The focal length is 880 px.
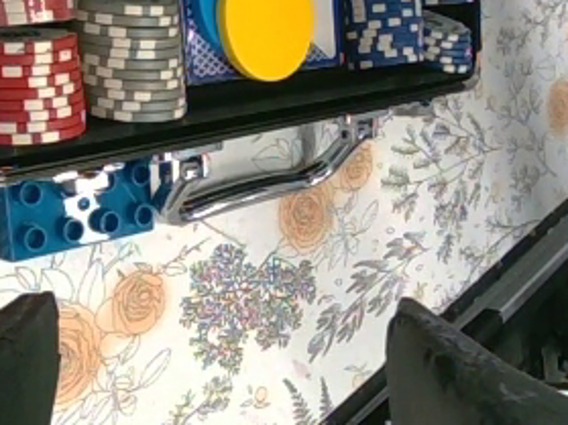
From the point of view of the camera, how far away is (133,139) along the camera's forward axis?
0.984 feet

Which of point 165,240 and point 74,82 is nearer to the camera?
point 74,82

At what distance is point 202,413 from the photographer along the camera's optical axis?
0.386m

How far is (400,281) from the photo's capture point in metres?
0.486

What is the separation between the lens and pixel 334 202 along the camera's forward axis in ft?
1.445

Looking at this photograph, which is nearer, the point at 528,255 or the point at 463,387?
the point at 463,387

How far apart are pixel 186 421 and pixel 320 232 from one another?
11.5cm

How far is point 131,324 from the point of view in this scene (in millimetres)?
353

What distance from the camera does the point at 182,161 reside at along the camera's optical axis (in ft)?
1.055

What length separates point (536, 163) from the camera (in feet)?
1.924

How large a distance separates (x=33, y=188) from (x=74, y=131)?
42 millimetres

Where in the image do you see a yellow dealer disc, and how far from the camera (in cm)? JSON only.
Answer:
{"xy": [263, 15], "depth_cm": 33.6}

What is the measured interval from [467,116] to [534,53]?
0.088 meters

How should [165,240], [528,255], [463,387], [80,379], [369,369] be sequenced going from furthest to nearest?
[528,255]
[369,369]
[165,240]
[80,379]
[463,387]

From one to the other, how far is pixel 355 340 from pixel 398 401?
32.9 centimetres

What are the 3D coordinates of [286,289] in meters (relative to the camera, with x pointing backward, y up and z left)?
(-0.419, -0.037, 0.000)

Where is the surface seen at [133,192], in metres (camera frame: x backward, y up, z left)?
(-0.332, 0.008, 0.058)

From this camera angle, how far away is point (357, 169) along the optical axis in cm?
45.1
